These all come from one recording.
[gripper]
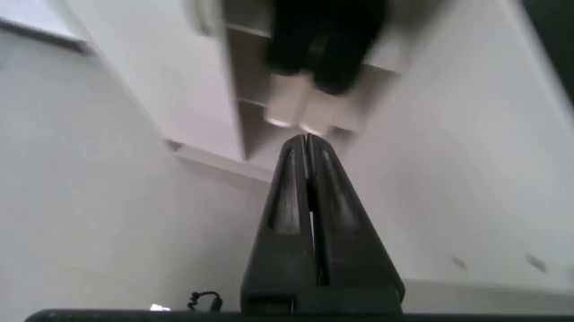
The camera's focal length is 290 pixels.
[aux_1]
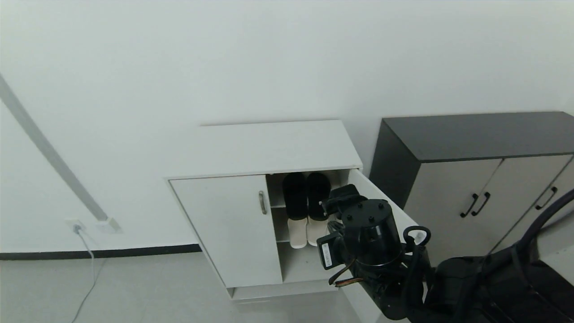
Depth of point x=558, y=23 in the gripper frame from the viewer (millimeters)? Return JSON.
{"estimate_mm": 214}
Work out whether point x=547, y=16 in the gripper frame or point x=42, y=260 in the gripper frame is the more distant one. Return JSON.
{"estimate": "point x=42, y=260 in the gripper frame"}
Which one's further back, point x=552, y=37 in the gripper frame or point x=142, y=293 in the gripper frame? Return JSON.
{"estimate": "point x=142, y=293 in the gripper frame"}
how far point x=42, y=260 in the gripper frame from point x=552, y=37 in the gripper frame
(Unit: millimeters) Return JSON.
{"estimate_mm": 996}
